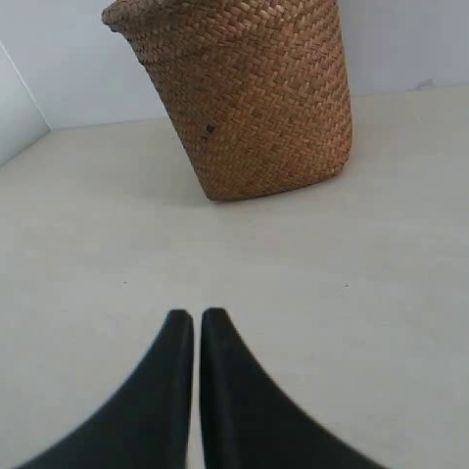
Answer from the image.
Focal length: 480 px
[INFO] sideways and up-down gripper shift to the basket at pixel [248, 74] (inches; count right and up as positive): (2.0, 1.4)
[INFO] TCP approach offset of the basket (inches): 14.8
